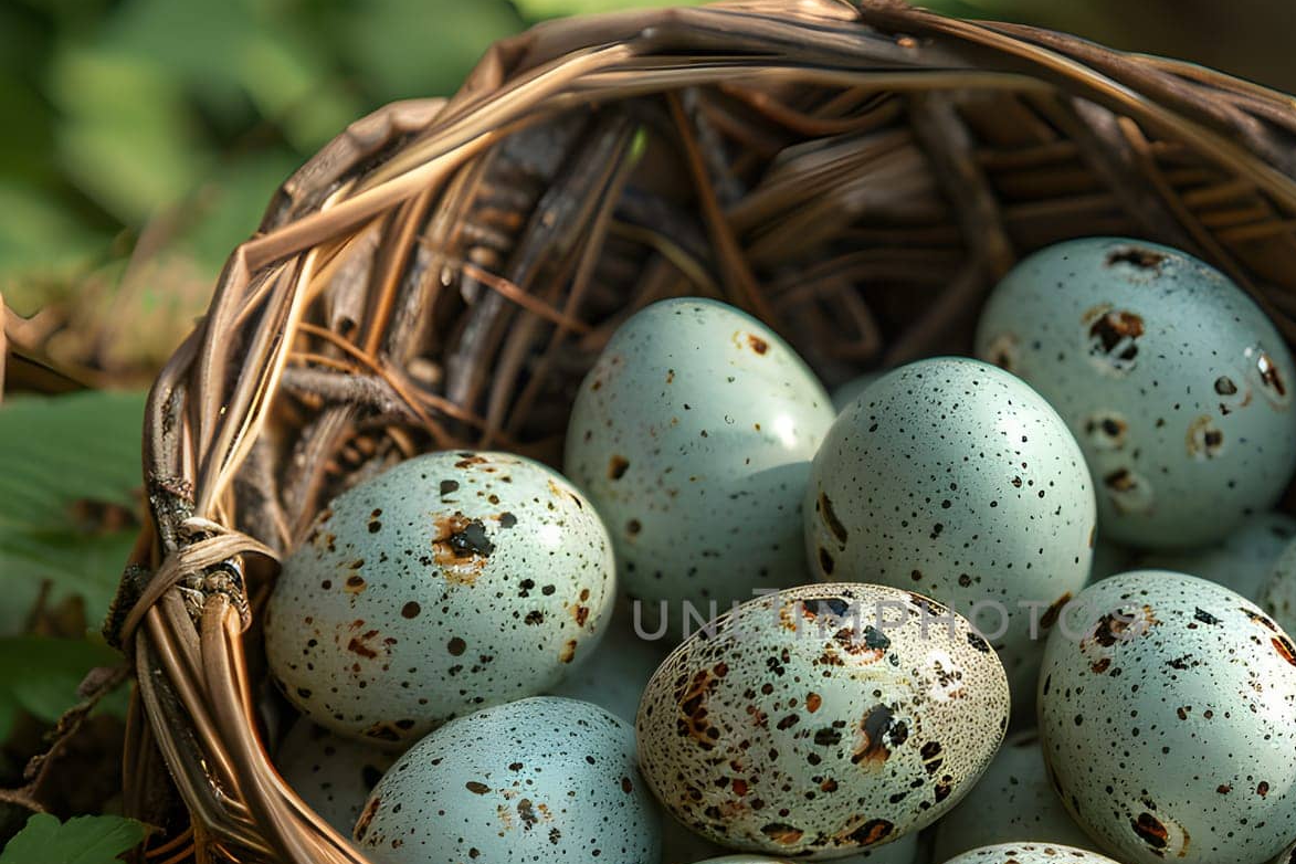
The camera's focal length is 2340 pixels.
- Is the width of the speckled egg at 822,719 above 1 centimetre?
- Yes.
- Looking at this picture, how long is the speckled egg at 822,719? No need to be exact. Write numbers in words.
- Four centimetres.
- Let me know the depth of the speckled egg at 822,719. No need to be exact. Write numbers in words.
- Twenty-two centimetres.
